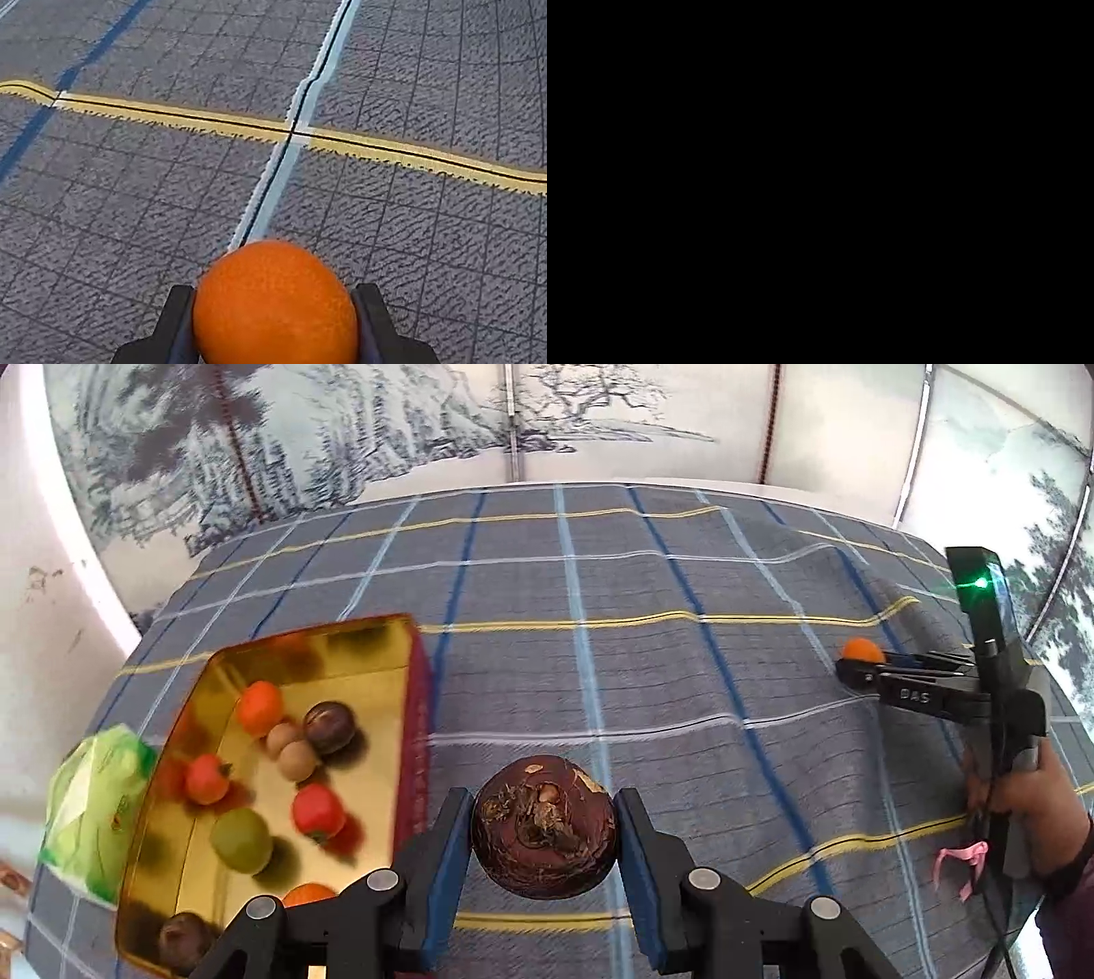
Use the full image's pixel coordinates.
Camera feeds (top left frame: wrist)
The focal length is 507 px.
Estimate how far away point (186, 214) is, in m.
0.157
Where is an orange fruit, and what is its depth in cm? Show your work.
Pixel: (278, 329)
Edges: (193, 331), (359, 331)
Apparent size = 359 − 193 = 166 px
Physical size ≈ 3.5 cm
Distance from the camera = focal length × physical size ÷ apparent size = 507 × 3.5 ÷ 166 = 10.7 cm
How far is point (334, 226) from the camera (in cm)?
14.9
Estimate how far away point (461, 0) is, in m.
0.212
